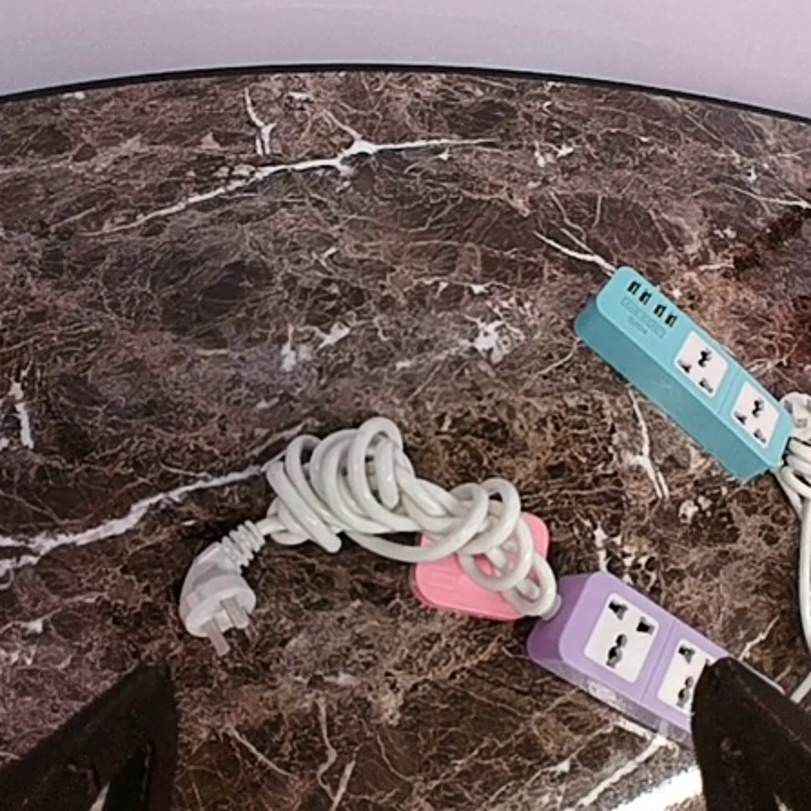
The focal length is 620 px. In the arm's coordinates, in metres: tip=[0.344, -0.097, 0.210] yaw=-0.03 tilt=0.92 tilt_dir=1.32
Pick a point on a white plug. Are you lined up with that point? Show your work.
White plug: pixel (216, 601)
Spot straight below the gripper: (323, 682)
Offset right in the image ≈ -0.050 m
Offset up in the image ≈ 0.033 m
Image right, in the arm's axes = (cos(yaw), sin(yaw)) = (cos(-0.03), sin(-0.03)) = (1.000, -0.030)
Image up, in the arm's axes = (-sin(yaw), cos(yaw)) = (0.030, 1.000)
Move = offset right * image right + offset up * image up = -0.050 * (1.000, -0.030) + 0.033 * (0.030, 1.000) = (-0.049, 0.035) m
New position = tip + move = (0.344, -0.097) + (-0.049, 0.035) = (0.295, -0.062) m
Distance to move = sqrt((-0.049)^2 + 0.035^2) = 0.060 m
Lined up (within 0.02 m)? 0.060 >= 0.02, so no
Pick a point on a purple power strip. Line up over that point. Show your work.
Purple power strip: pixel (612, 643)
Spot straight below the gripper: (323, 682)
Offset right in the image ≈ 0.128 m
Offset up in the image ≈ 0.016 m
Image right, in the arm's axes = (cos(yaw), sin(yaw)) = (cos(-0.03), sin(-0.03)) = (1.000, -0.030)
Image up, in the arm's axes = (-sin(yaw), cos(yaw)) = (0.030, 1.000)
Move = offset right * image right + offset up * image up = 0.128 * (1.000, -0.030) + 0.016 * (0.030, 1.000) = (0.128, 0.012) m
New position = tip + move = (0.344, -0.097) + (0.128, 0.012) = (0.472, -0.085) m
Distance to move = sqrt(0.128^2 + 0.012^2) = 0.129 m
Already lined up (within 0.02 m)? 0.129 >= 0.02, so no
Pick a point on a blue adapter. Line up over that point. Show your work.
Blue adapter: pixel (632, 325)
Spot straight below the gripper: (323, 682)
Offset right in the image ≈ 0.168 m
Offset up in the image ≈ 0.197 m
Image right, in the arm's axes = (cos(yaw), sin(yaw)) = (cos(-0.03), sin(-0.03)) = (1.000, -0.030)
Image up, in the arm's axes = (-sin(yaw), cos(yaw)) = (0.030, 1.000)
Move = offset right * image right + offset up * image up = 0.168 * (1.000, -0.030) + 0.197 * (0.030, 1.000) = (0.174, 0.192) m
New position = tip + move = (0.344, -0.097) + (0.174, 0.192) = (0.518, 0.095) m
Distance to move = sqrt(0.174^2 + 0.192^2) = 0.259 m
Already lined up (within 0.02 m)? 0.259 >= 0.02, so no
